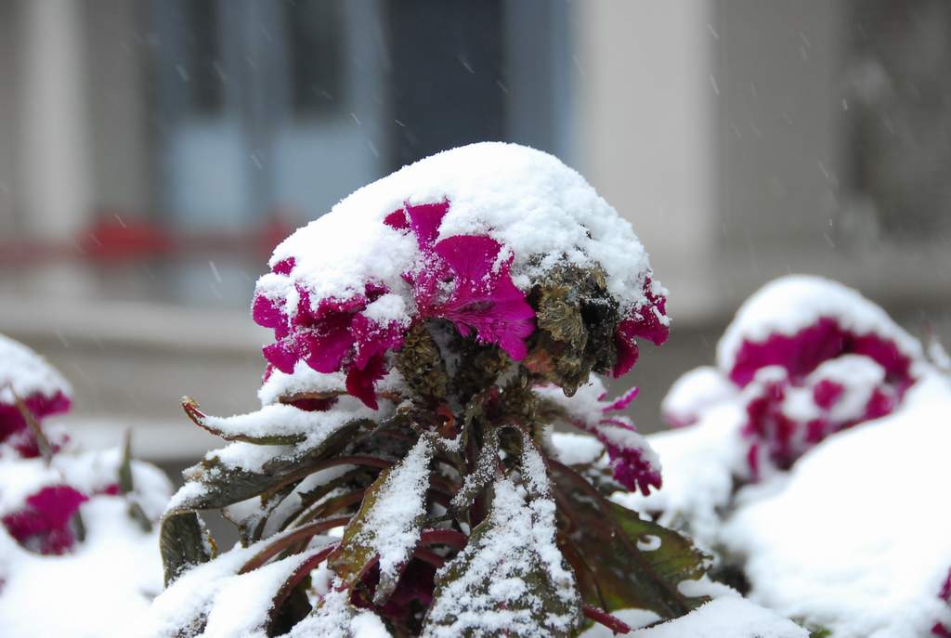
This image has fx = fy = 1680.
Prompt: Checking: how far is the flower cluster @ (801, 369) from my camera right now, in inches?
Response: Approx. 24.3 in

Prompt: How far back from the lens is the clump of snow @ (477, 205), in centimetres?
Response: Approx. 40.7 cm

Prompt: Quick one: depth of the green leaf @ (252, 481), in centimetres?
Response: Approx. 42.5 cm

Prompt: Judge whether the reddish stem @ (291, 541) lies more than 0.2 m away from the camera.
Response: Yes

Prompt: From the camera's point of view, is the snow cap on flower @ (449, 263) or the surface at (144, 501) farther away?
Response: The surface at (144, 501)

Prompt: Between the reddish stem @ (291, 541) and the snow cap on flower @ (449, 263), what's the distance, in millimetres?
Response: Approx. 87 mm

